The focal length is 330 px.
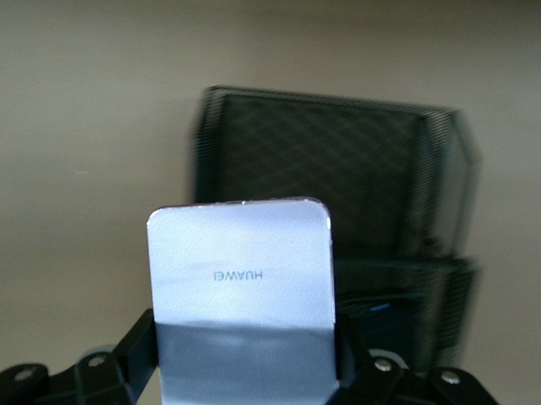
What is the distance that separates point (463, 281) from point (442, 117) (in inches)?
7.71

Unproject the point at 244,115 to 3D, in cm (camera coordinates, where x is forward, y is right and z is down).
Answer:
(38.7, -3.3, -10.5)

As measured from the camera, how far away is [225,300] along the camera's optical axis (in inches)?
5.31

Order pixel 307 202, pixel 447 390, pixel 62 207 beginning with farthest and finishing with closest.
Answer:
pixel 62 207
pixel 307 202
pixel 447 390

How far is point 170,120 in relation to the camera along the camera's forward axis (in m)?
0.39

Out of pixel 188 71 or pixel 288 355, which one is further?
pixel 188 71

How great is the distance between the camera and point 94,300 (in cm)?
43.8

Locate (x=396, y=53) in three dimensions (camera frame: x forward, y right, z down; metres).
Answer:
(0.378, 0.145, -0.175)

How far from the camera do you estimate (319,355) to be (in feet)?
0.43

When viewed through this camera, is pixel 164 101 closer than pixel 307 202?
No

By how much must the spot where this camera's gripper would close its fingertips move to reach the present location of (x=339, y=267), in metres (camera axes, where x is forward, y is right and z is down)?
(0.132, 0.071, -0.002)

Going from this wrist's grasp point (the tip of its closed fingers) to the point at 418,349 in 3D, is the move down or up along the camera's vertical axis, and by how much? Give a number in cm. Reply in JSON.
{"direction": "down", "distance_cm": 7.5}

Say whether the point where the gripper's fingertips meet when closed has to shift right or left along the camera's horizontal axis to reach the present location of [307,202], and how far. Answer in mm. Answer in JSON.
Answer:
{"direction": "right", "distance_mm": 25}

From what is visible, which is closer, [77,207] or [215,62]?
[215,62]

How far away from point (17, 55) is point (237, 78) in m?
0.25

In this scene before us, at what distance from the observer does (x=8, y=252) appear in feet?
1.39

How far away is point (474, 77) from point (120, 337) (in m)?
0.56

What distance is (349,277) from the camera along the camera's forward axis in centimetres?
30.1

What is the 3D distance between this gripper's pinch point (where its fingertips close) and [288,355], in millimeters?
35

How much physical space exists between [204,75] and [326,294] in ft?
1.08

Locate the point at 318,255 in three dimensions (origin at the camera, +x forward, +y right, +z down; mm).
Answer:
(131, 18, 21)

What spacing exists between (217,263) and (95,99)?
347 millimetres

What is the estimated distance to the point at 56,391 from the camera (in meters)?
0.10

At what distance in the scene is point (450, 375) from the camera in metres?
0.10

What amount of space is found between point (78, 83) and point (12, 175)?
0.14 meters

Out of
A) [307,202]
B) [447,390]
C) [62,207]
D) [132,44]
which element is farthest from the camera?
[62,207]

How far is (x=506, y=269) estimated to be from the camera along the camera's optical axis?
0.43m
